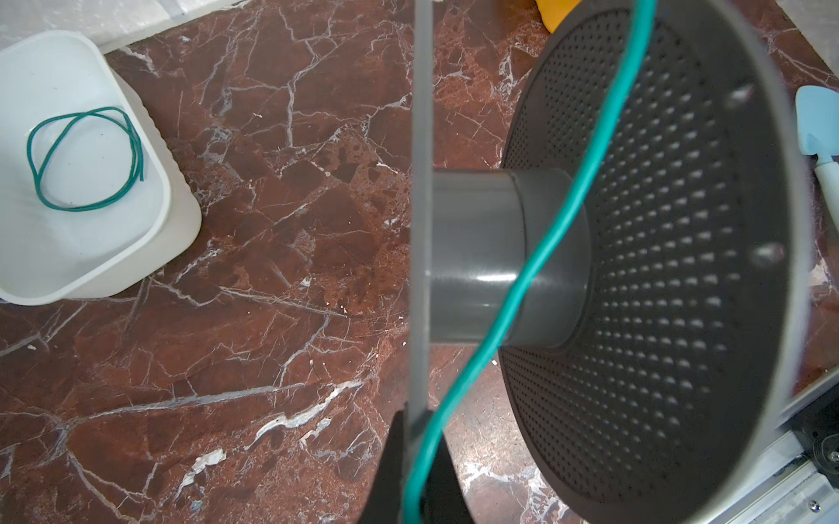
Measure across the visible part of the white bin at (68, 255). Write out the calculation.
Real size ≈ 22.4 cm
Edge pixels: (100, 53), (100, 297)
Apparent size = 297 - 53 = 244 px
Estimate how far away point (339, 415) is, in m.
0.299
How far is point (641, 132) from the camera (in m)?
0.081
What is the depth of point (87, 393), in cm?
29.6
